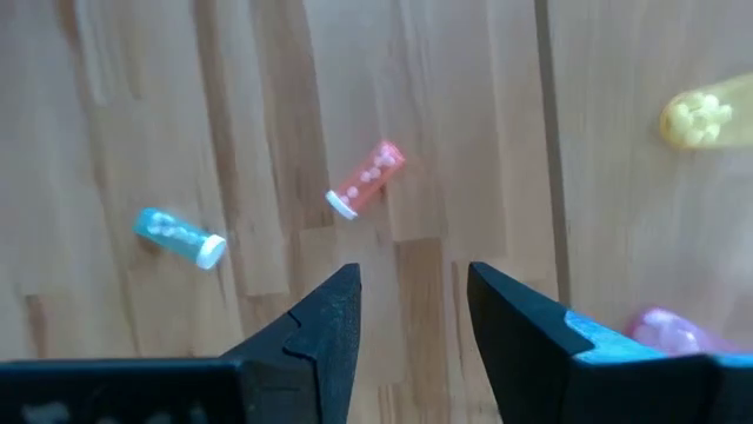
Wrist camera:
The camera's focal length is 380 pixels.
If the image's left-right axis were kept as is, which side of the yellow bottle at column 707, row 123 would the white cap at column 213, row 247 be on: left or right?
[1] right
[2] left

2

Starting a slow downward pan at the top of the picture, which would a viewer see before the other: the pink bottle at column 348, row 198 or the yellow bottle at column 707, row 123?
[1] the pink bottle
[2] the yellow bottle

2

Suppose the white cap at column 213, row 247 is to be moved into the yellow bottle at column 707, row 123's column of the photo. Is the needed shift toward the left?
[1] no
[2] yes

1

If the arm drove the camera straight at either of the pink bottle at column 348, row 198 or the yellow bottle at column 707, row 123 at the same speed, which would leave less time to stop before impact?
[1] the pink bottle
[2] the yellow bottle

2

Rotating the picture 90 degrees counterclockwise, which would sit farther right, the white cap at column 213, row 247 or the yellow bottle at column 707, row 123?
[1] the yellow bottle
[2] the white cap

2

